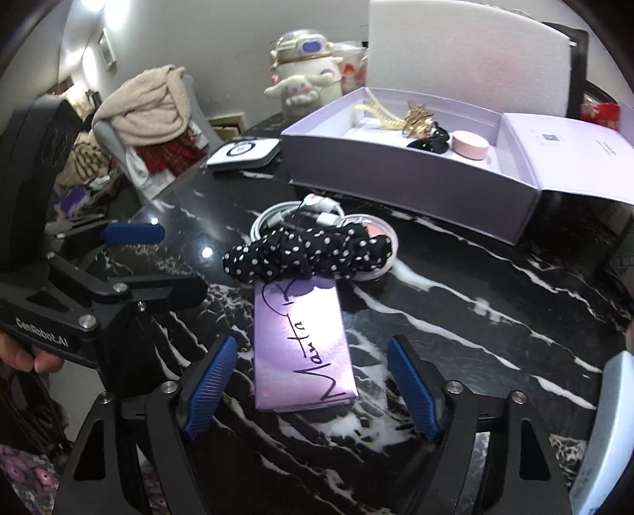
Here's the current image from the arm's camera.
Estimate depth: the point at [331, 387].
Answer:
Approx. 106 mm
Depth check: is the point at [444, 189] in front of the point at [478, 356] from the camera's point of view? Yes or no?
Answer:
No
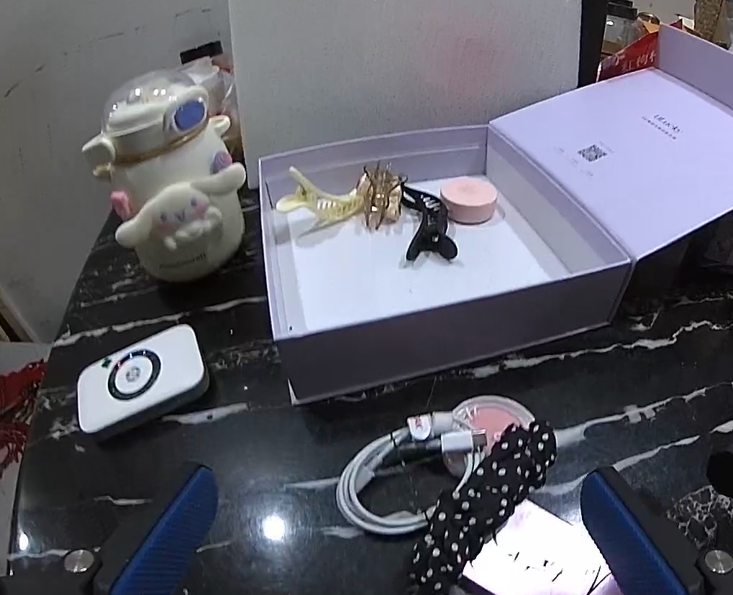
Estimate depth: the point at [171, 203].
Answer:
Approx. 272 mm
Depth check: is the point at [192, 93] in front of the point at [73, 192] from the camera's point of view? Yes or no?
Answer:
Yes
